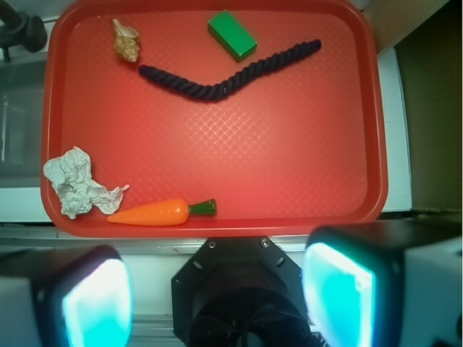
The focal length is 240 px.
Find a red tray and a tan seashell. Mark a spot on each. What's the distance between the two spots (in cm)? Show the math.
Red tray: pixel (304, 165), depth: about 28.6 cm
Tan seashell: pixel (126, 41), depth: about 25.8 cm
Gap across the image: about 24.8 cm
Depth gap = 28.6 - 25.8 = 2.8 cm
Straight-line distance = sqrt(gap across the image^2 + depth gap^2) = sqrt(24.8^2 + 2.8^2) = 25.0 cm
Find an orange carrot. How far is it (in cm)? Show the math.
Position in the image: (155, 212)
Edges: (107, 217), (216, 209)
Size in pixels = sqrt((216 - 107)^2 + (217 - 209)^2) = 109 px
Real size: about 12.4 cm
Depth = focal length * real size / size in pixels = 240 * 12.4 / 109 = 27.3 cm
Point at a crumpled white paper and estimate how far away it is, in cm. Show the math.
Position in the image: (74, 182)
Edges: (46, 162), (114, 213)
Size in pixels = sqrt((114 - 46)^2 + (213 - 162)^2) = 85 px
Real size: about 9.1 cm
Depth = focal length * real size / size in pixels = 240 * 9.1 / 85 = 25.7 cm
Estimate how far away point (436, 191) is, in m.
0.27
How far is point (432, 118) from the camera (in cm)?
26.2
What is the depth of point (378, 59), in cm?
30.8
